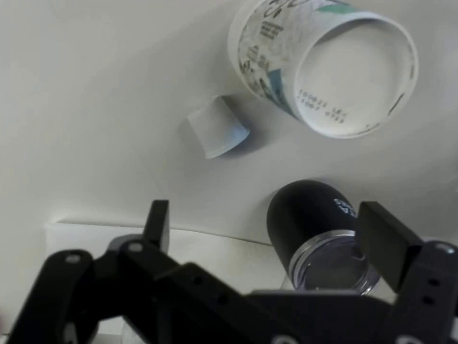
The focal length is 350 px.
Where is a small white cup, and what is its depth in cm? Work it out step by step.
Pixel: (219, 130)
Opposite edges: (202, 107), (231, 149)
Size in pixels = sqrt((231 - 202)^2 + (149 - 107)^2) = 51 px
Physical size ≈ 4.7 cm
Depth = focal length * physical size / size in pixels = 350 * 4.7 / 51 = 32.3 cm
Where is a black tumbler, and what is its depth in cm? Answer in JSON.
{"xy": [310, 211], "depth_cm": 33.2}
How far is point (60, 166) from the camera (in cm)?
37.2
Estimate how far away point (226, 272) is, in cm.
44.8
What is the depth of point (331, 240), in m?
0.295
